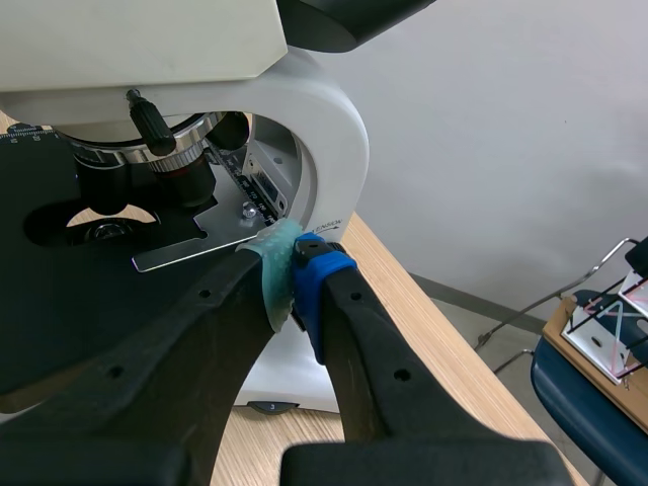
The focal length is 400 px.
blue seat (x, y): (x=593, y=395)
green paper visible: No.
the spot at pixel (x=446, y=17) camera range: 0.85 m.
